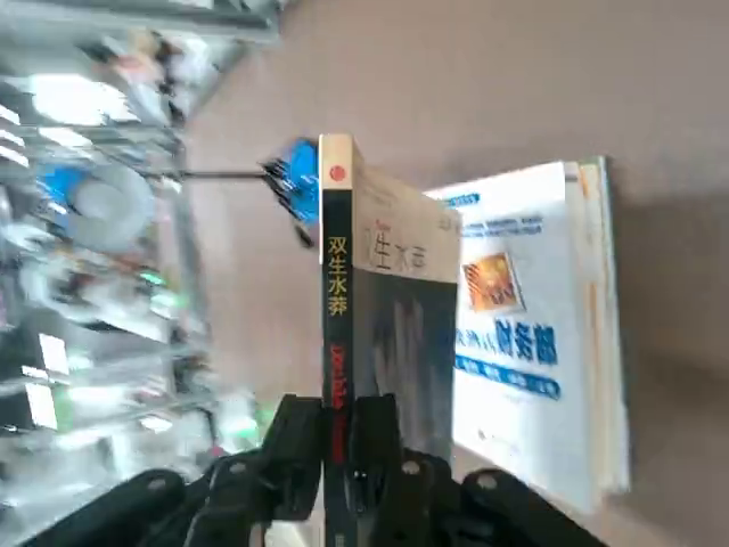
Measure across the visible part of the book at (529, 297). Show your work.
Actual size: about 24.2 cm
Edges: (516, 171), (550, 496)
Apparent size = sqrt((550 - 516)^2 + (496 - 171)^2) = 327 px
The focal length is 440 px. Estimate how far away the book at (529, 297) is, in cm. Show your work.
Distance = focal length * actual size / apparent size = 440 * 24.2 / 327 = 32.6 cm
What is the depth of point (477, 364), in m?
0.376
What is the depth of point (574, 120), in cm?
31.3
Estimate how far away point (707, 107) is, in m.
0.244
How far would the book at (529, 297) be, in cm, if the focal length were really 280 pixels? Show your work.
Distance = focal length * actual size / apparent size = 280 * 24.2 / 327 = 20.7 cm
